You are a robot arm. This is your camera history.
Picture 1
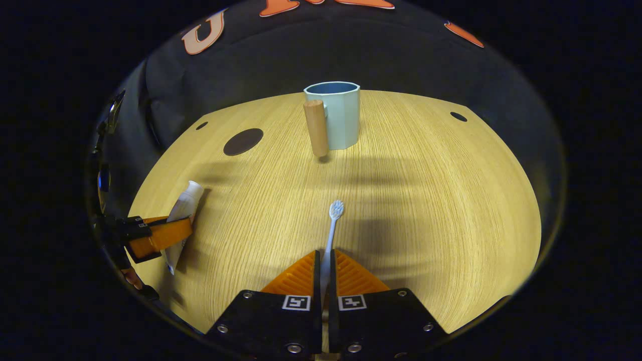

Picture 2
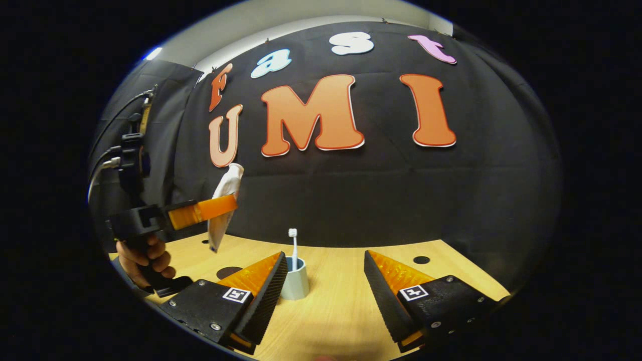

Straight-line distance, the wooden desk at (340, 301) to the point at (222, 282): 294 mm.
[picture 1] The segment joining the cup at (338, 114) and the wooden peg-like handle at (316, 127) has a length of 46 mm.
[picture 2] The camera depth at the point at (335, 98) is 438 mm.
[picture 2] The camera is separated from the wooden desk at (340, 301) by 256 mm.
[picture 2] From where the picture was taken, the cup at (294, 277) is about 258 mm away.
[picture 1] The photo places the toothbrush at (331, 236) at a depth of 163 mm.
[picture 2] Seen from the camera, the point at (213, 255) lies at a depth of 434 mm.
